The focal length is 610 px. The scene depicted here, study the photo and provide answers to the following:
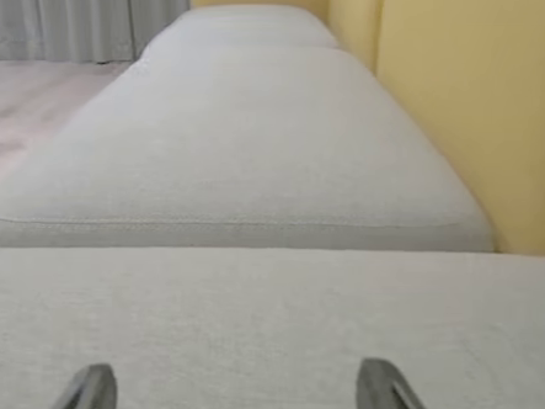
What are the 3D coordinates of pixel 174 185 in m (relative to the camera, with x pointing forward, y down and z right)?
(0.639, -0.019, -0.102)

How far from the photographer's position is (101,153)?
71.1cm

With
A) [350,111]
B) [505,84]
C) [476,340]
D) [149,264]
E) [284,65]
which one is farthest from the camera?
[284,65]

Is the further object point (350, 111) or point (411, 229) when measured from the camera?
point (350, 111)

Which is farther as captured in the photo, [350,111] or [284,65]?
[284,65]

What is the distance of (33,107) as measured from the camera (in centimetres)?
251.9

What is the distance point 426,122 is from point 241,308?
76.2cm

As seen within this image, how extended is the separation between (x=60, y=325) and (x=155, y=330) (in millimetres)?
52

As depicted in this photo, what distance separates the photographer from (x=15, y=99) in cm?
269.2

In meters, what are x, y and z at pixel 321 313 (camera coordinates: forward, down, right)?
(0.349, 0.063, 0.029)

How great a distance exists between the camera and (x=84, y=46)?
3.610 m

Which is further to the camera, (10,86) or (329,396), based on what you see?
(10,86)

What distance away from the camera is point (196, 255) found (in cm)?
41.8

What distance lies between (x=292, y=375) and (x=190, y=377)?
51mm

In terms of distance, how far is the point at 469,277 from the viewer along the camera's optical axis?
16.08 inches

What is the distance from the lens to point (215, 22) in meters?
2.012

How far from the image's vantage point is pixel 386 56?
1437 millimetres

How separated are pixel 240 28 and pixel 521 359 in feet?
5.475

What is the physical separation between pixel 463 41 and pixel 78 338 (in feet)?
2.465

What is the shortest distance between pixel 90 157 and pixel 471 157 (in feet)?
1.519

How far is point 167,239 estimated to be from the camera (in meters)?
0.614

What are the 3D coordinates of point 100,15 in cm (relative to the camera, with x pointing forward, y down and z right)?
(356.4, -102.3, -95.5)

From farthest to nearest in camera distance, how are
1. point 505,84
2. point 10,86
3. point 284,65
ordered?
1. point 10,86
2. point 284,65
3. point 505,84
